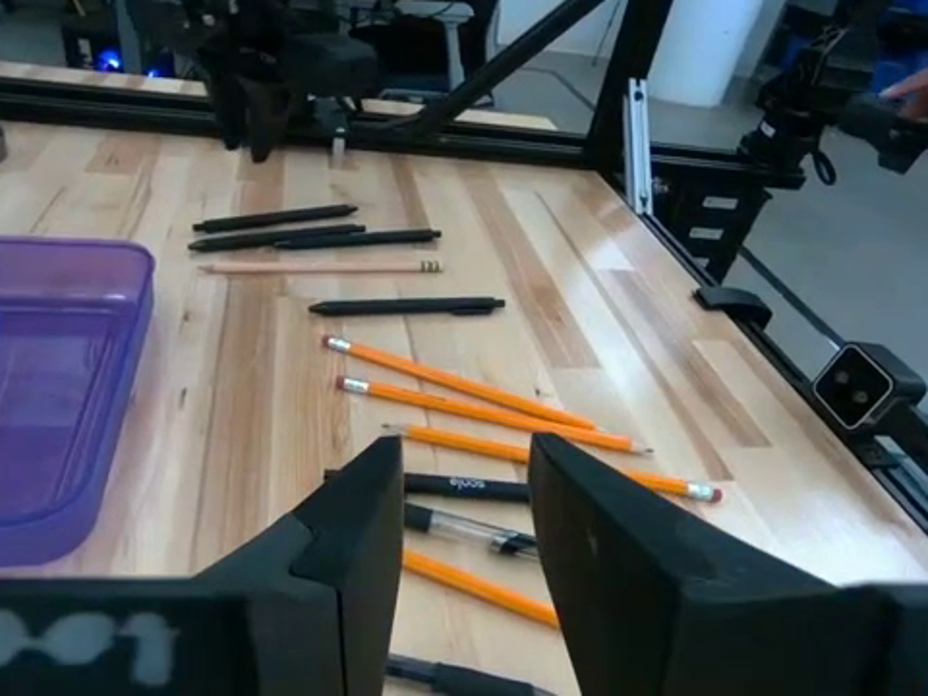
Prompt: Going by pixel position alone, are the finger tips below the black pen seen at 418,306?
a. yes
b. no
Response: a.

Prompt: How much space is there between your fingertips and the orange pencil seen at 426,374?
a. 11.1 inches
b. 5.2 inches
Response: a.

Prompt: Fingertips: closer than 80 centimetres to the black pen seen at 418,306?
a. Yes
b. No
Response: a.

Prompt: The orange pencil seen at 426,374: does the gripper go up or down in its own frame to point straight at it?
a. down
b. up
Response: a.

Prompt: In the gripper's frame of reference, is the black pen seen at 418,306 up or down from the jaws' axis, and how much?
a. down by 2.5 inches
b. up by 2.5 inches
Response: a.

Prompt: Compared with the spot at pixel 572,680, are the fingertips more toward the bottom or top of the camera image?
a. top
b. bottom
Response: a.

